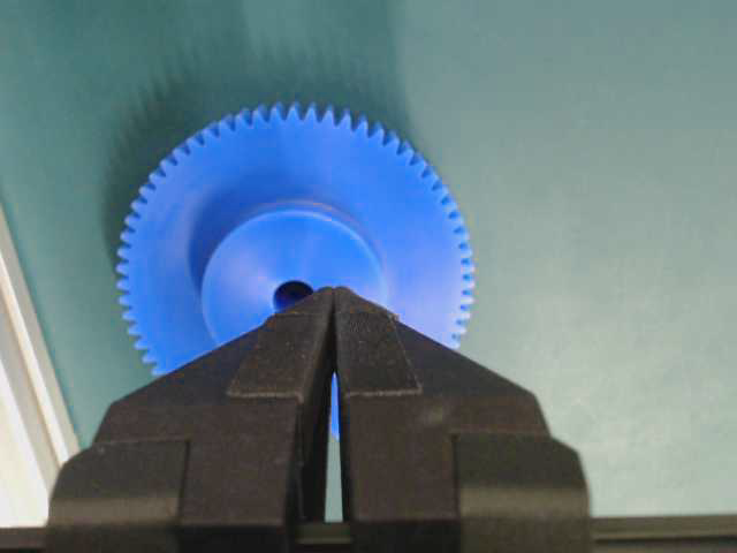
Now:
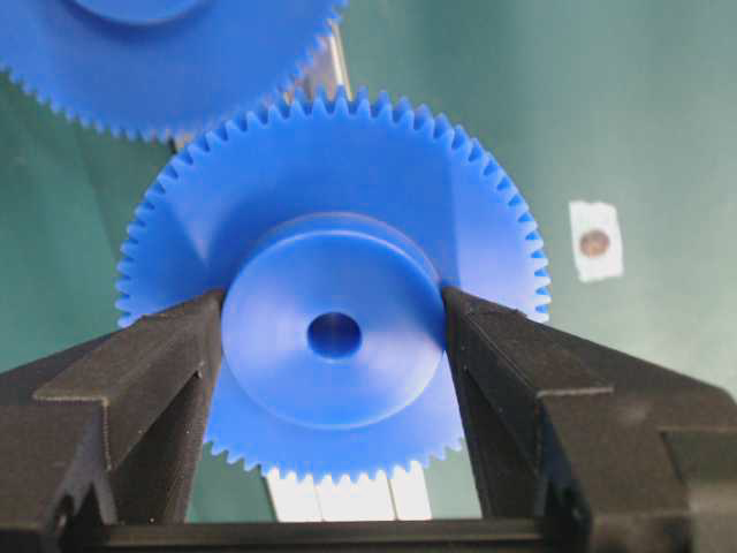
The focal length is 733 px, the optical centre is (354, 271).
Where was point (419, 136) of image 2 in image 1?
moved
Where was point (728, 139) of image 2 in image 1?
[448, 133]
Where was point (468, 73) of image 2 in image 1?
[109, 37]
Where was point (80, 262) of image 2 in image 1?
out of view
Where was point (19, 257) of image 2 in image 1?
out of view
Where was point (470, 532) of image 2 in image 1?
on the gripper
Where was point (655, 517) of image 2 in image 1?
on the gripper
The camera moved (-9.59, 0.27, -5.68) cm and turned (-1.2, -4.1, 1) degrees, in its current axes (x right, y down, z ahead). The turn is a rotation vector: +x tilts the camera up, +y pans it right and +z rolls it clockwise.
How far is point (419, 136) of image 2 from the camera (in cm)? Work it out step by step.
Match in image 1: it moved, so can't triangulate
Depth by eye ≈ 15.6 cm
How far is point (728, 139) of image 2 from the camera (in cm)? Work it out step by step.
Match in image 1: (448, 133)
Lens distortion: small
With the camera's turn undone = (448, 133) rotated by (1.2, 4.1, -1) degrees = (500, 113)
Parallax in x = 500 - 728 = -228 px
Pixels from centre = 500 - 354 = 146 px
Depth = (focal length * move right - pixels from centre * move ahead) / parallax = (733 * (-9.59) - 146 * (-5.68)) / (-228) = (-7029.47 - (-829.28)) / (-228) = -6200.19 / (-228) = 27.2 cm
